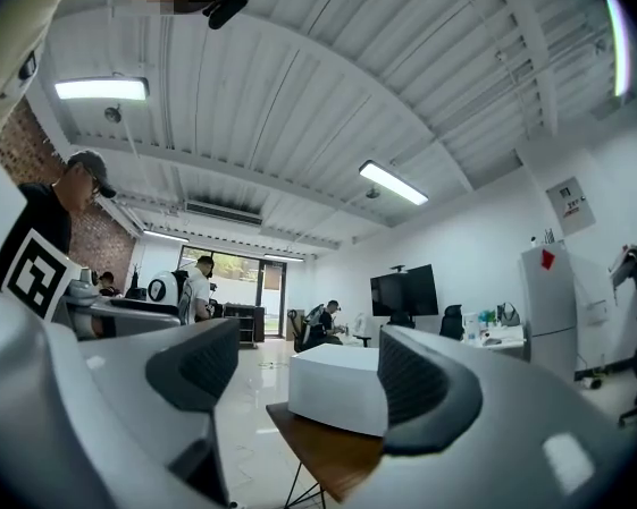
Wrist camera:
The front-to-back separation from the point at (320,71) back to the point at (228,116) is 0.39 m.
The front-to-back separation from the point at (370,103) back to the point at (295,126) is 0.30 m.
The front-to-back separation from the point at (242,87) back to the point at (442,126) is 0.28 m.
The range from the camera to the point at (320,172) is 2.44 m.
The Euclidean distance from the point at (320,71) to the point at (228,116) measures 1.19 m.
